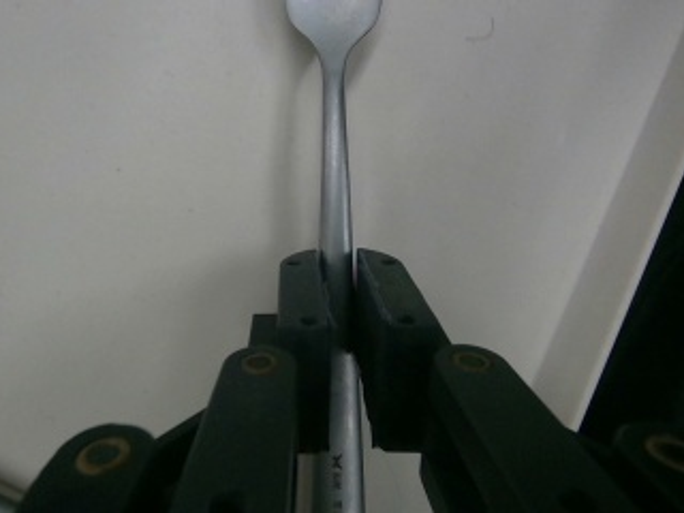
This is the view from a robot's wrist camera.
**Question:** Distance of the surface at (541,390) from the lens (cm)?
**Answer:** 14.2 cm

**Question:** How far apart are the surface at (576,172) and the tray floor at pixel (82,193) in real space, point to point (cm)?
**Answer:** 14.0 cm

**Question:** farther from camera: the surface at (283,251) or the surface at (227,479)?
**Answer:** The surface at (283,251)

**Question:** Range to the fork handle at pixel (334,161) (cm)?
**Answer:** 9.4 cm

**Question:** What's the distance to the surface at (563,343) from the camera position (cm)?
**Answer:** 14.3 cm

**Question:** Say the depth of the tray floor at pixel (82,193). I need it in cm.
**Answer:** 10.3 cm

